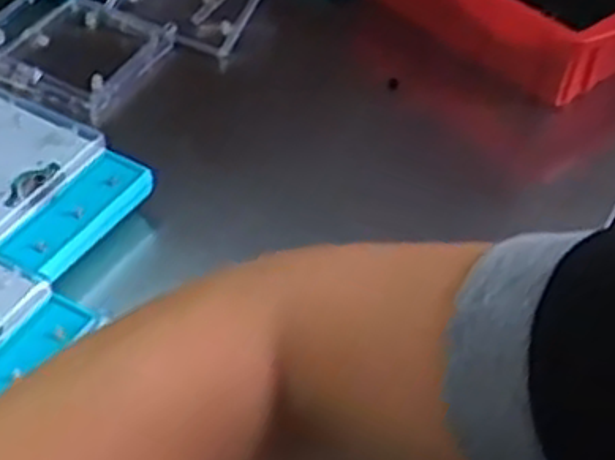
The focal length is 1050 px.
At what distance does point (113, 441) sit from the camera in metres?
0.30

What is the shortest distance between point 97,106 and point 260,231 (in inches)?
5.15

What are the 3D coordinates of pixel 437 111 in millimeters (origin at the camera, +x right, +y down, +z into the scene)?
(86, -79, 711)

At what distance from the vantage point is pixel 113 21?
0.72 meters

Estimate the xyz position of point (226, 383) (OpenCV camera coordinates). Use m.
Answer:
(-0.024, 0.046, 0.318)

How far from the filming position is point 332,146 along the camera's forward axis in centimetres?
70.2

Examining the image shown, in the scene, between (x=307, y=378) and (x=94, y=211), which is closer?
(x=307, y=378)

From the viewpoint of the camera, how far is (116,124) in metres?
0.67

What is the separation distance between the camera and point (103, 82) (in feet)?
2.20

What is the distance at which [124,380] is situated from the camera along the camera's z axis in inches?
12.35

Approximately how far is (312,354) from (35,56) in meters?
0.46

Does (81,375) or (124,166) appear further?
(124,166)

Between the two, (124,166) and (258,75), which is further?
(258,75)

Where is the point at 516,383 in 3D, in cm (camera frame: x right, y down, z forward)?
(5.7, 4.2, 29.7)

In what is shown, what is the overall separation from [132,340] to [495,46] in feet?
1.42

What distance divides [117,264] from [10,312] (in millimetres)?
110

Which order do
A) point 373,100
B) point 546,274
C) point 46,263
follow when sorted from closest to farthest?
point 546,274
point 46,263
point 373,100

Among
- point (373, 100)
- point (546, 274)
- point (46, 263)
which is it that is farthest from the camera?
point (373, 100)

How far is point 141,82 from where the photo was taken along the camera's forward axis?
2.285 feet

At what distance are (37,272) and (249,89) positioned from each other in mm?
248

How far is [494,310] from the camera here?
30.9cm

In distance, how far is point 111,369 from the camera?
0.32 metres

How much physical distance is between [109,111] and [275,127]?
0.367 ft
